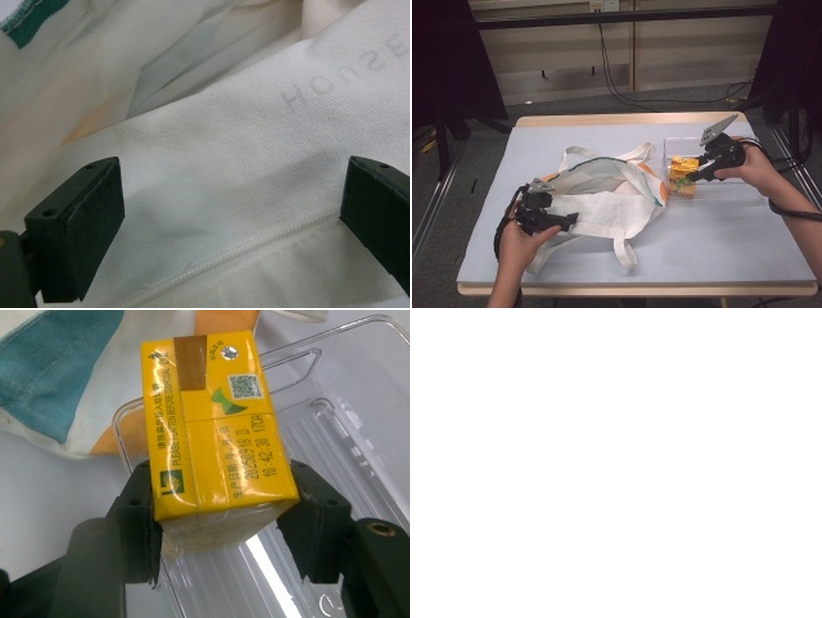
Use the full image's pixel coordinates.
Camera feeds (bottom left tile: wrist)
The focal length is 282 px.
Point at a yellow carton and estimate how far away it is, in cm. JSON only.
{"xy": [215, 429], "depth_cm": 8.4}
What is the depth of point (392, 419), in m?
0.216
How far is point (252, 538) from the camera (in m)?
0.185
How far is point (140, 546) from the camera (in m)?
0.077
